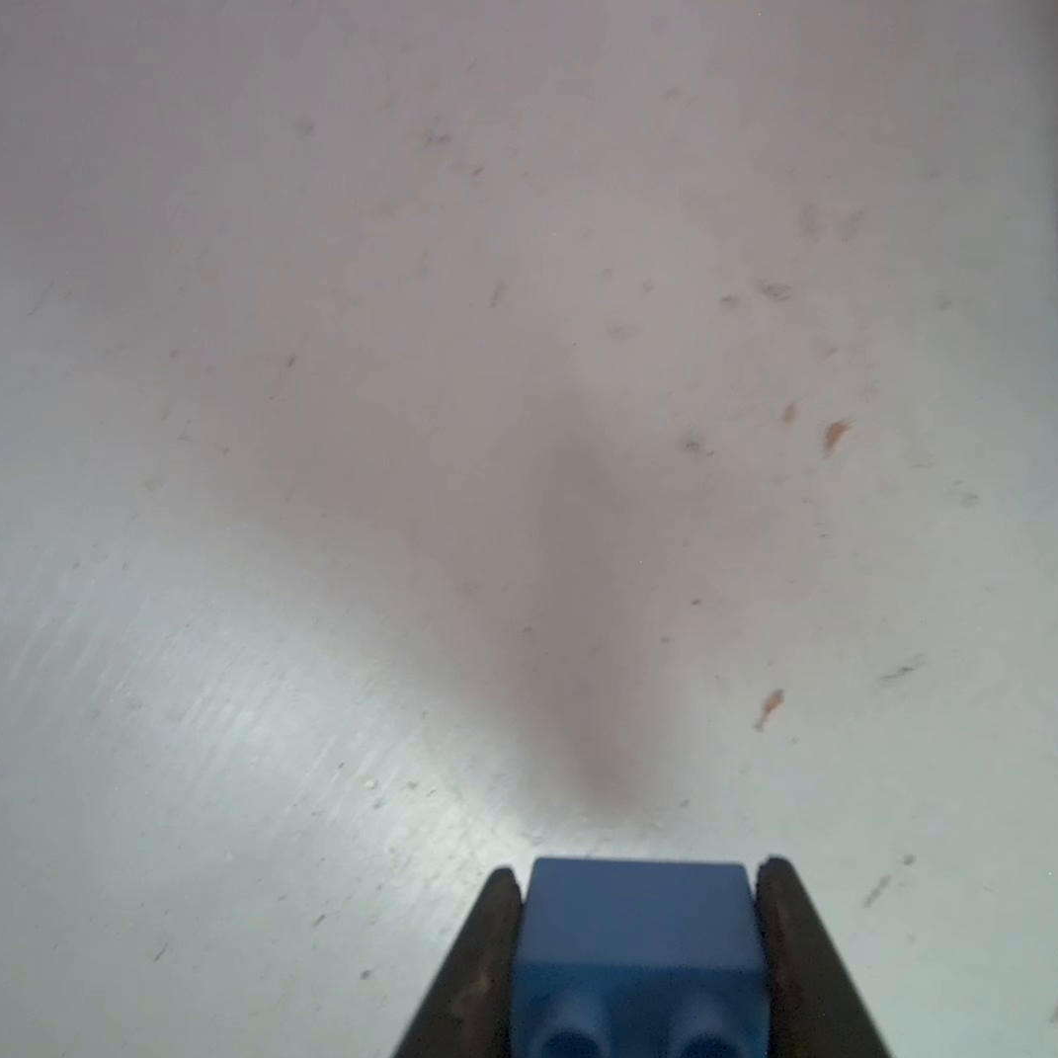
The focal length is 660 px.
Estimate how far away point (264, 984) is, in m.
0.15
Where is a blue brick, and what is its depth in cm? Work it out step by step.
Pixel: (641, 975)
Endpoints: (512, 998), (768, 998)
Apparent size = 768 - 512 = 256 px
True size ≈ 2.8 cm
Distance from the camera = focal length * true size / apparent size = 660 * 2.8 / 256 = 7.2 cm
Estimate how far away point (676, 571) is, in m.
0.16
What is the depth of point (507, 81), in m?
0.14
